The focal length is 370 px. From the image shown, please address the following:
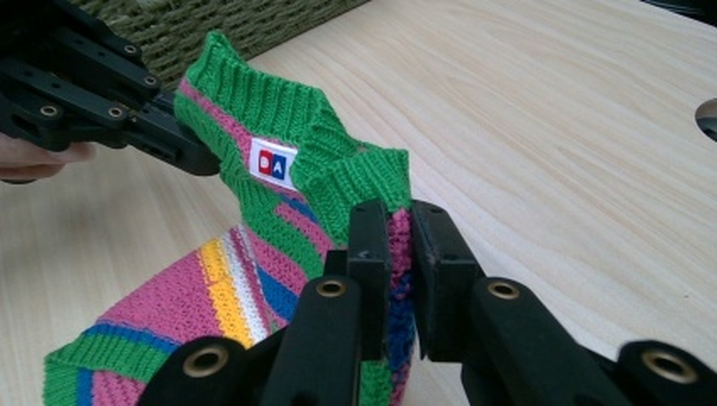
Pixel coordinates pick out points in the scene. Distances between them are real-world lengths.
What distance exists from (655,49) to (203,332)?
14.31 inches

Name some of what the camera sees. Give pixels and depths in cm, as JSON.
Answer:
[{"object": "green collar", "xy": [355, 170], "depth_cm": 11.4}, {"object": "small white label", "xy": [273, 161], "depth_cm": 13.7}]

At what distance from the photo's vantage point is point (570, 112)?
0.252 m

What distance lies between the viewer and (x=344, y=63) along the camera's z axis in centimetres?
31.8

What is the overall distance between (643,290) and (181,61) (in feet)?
1.162

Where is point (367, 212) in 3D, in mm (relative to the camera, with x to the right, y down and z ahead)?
(3, 2, 96)

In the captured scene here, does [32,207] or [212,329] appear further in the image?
[32,207]

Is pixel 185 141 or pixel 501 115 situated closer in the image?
pixel 185 141

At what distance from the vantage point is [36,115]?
151mm

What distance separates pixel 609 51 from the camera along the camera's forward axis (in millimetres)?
280

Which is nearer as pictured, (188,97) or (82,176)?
(188,97)

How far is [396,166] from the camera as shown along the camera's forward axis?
0.382 feet

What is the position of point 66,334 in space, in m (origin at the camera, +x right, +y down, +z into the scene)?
(-0.172, 0.077, 0.215)

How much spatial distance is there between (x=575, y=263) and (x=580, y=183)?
0.054 metres

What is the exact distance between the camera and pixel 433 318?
0.249 feet

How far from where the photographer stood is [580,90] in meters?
0.262

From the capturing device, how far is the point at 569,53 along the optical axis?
0.285 metres

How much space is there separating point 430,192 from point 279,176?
0.400 ft
